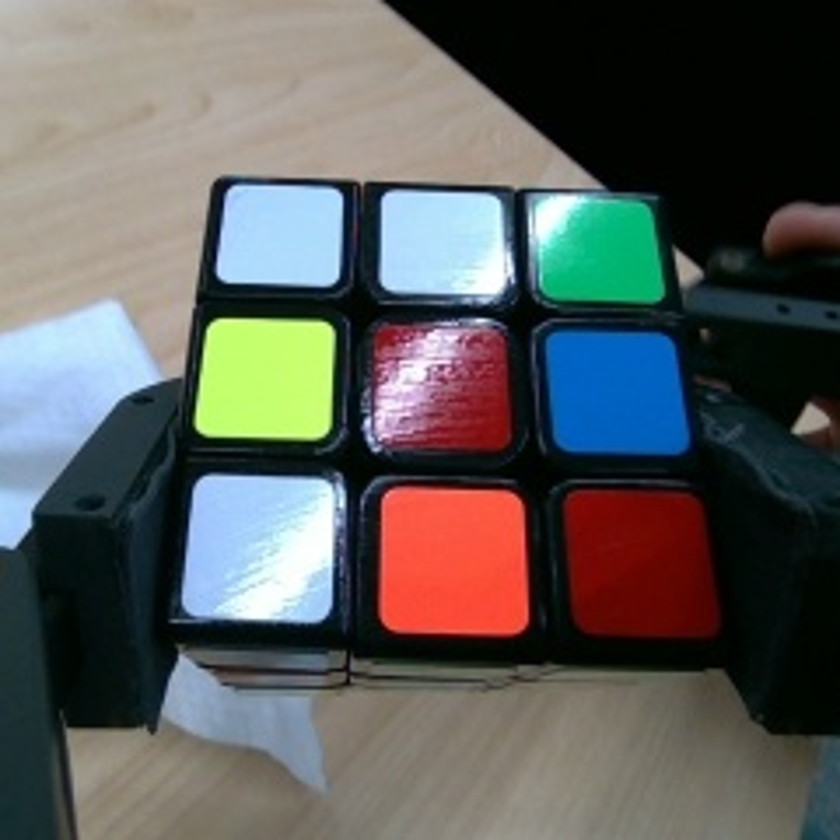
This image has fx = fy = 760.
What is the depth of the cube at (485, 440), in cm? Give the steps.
Real span ≈ 5.8 cm
Endpoints: (180, 430), (694, 447)
Span in the image = √((694 − 180)² + (447 − 430)²) = 514 px
Depth = focal length × real span ÷ span in the image = 760 × 5.8 ÷ 514 = 8.6 cm
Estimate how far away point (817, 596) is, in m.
0.070
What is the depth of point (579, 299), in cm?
9.3
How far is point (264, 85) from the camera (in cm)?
37.4
